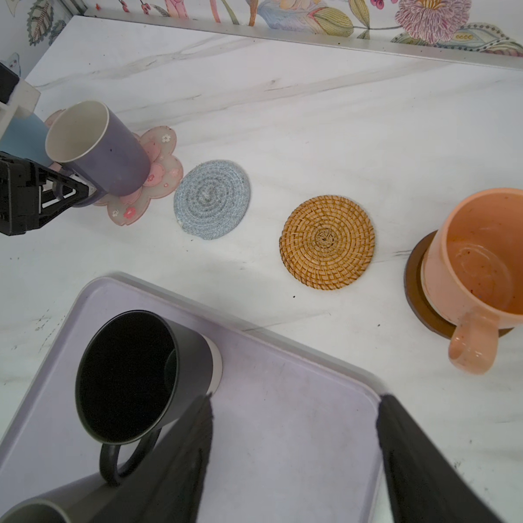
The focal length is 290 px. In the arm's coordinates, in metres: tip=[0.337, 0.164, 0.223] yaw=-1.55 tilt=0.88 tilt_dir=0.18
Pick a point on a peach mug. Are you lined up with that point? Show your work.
Peach mug: at (505, 262)
Spot straight below the gripper: (333, 395)
Offset right in the image ~ 0.165 m
Offset up in the image ~ 0.109 m
Image right, in the arm's axes = (cos(yaw), sin(yaw)) = (cos(-1.55), sin(-1.55)) = (0.021, -1.000)
Image up, in the arm's axes = (-sin(yaw), cos(yaw)) = (1.000, 0.021)
Move = offset right * image right + offset up * image up = 0.165 * (0.021, -1.000) + 0.109 * (1.000, 0.021) = (0.112, -0.163) m
Target = tip + move = (0.337, 0.164) + (0.112, -0.163) = (0.449, 0.001) m
Distance to move = sqrt(0.112**2 + (-0.163)**2) = 0.198 m
Lined up (within 0.02 m)? 0.198 >= 0.02, so no
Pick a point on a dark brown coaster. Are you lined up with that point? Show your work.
Dark brown coaster: at (432, 320)
Spot straight below the gripper: (333, 395)
Offset right in the image ~ 0.098 m
Offset up in the image ~ 0.064 m
Image right, in the arm's axes = (cos(yaw), sin(yaw)) = (cos(-1.55), sin(-1.55)) = (0.021, -1.000)
Image up, in the arm's axes = (-sin(yaw), cos(yaw)) = (1.000, 0.021)
Move = offset right * image right + offset up * image up = 0.098 * (0.021, -1.000) + 0.064 * (1.000, 0.021) = (0.066, -0.097) m
Target = tip + move = (0.337, 0.164) + (0.066, -0.097) = (0.403, 0.067) m
Distance to move = sqrt(0.066**2 + (-0.097)**2) = 0.117 m
Lined up (within 0.02 m)? 0.117 >= 0.02, so no
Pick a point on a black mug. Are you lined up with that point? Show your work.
Black mug: at (151, 364)
Spot straight below the gripper: (333, 395)
Offset right in the image ~ -0.178 m
Offset up in the image ~ 0.025 m
Image right, in the arm's axes = (cos(yaw), sin(yaw)) = (cos(-1.55), sin(-1.55)) = (0.021, -1.000)
Image up, in the arm's axes = (-sin(yaw), cos(yaw)) = (1.000, 0.021)
Move = offset right * image right + offset up * image up = -0.178 * (0.021, -1.000) + 0.025 * (1.000, 0.021) = (0.021, 0.179) m
Target = tip + move = (0.337, 0.164) + (0.021, 0.179) = (0.358, 0.343) m
Distance to move = sqrt(0.021**2 + 0.179**2) = 0.180 m
Lined up (within 0.02 m)? 0.180 >= 0.02, so no
